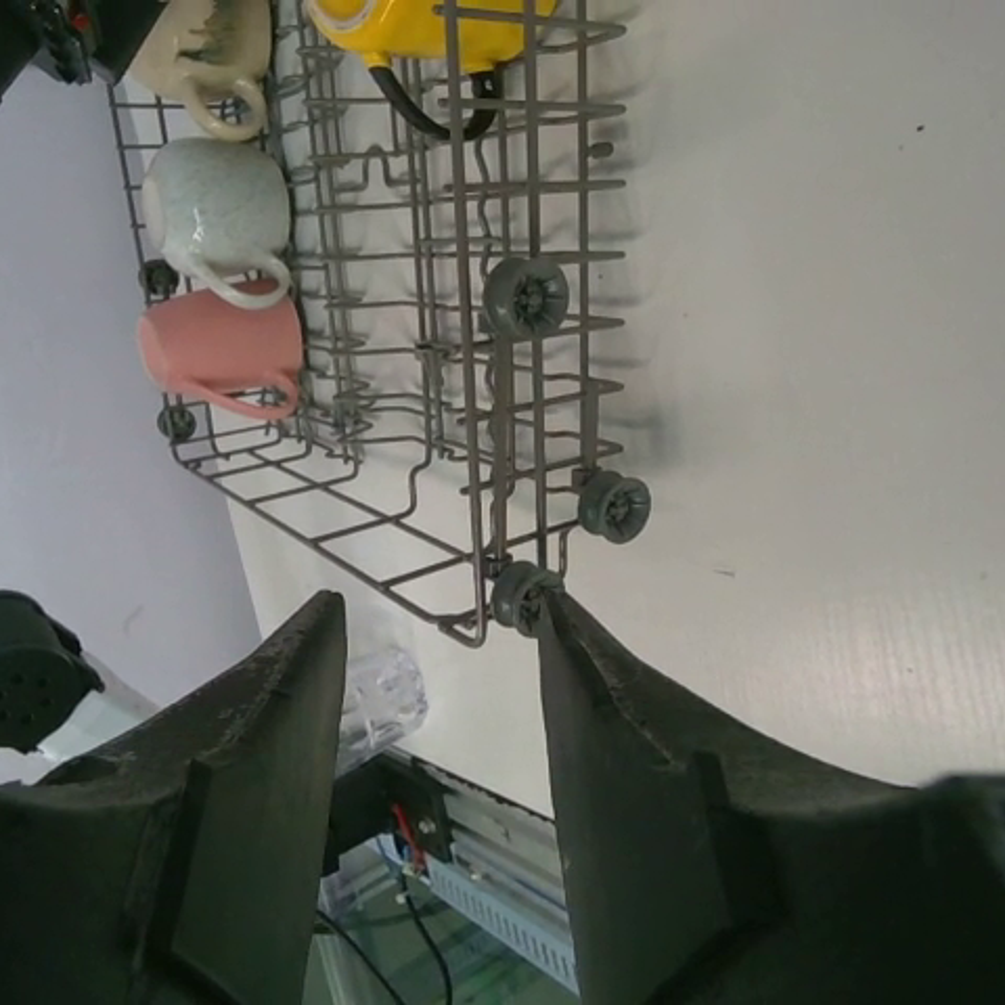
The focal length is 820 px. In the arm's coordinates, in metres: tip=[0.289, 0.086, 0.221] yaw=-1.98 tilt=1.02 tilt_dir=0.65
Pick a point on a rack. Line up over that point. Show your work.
Rack: pixel (440, 459)
Where the gripper would land: (984, 385)
Gap right in the picture ≈ -0.283 m
Gap up in the picture ≈ -0.123 m
Picture right, in the arm's axes = (cos(yaw), sin(yaw)) = (cos(-1.98), sin(-1.98)) = (-0.398, -0.917)
Picture up, in the arm's axes = (-sin(yaw), cos(yaw)) = (0.917, -0.398)
Move = gap right × picture right + gap up × picture up = -0.283 × (-0.398, -0.917) + (-0.123) × (0.917, -0.398) = (0.000, 0.308) m
New position = tip + move = (0.289, 0.086) + (0.000, 0.308) = (0.289, 0.394) m
Length of the move = √(0.000² + 0.308²) = 0.308 m
Lined up before moving (within 0.02 m)? 0.308 ≥ 0.02, so no
